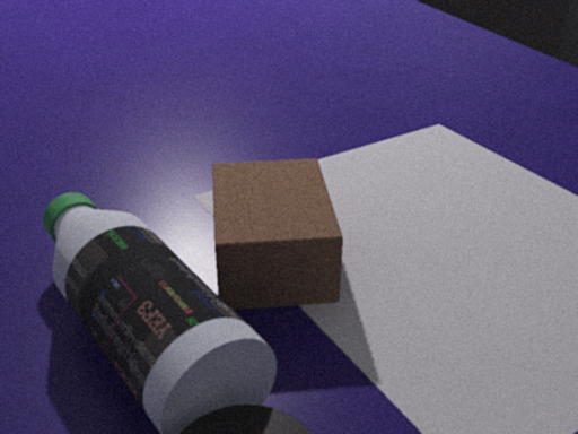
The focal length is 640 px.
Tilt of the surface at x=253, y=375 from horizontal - 90 degrees
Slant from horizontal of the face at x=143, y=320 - 32 degrees
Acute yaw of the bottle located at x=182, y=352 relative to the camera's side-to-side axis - 53 degrees
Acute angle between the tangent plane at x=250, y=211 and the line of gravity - 90 degrees
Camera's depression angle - 33 degrees
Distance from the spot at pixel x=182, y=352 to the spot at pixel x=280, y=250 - 3.7 inches
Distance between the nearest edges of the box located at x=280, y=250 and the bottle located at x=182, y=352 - 0.5 inches
